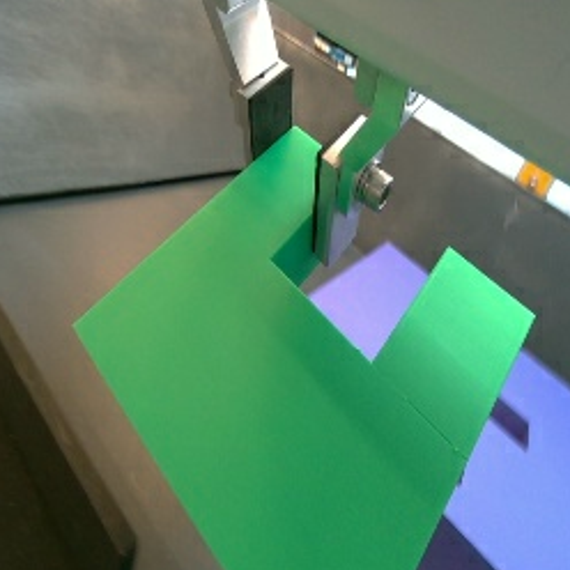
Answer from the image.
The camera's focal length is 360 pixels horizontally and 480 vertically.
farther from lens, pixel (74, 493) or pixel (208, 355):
pixel (74, 493)
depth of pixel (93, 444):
19.9 cm
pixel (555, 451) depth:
26.1 cm
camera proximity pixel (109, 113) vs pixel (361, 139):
pixel (361, 139)
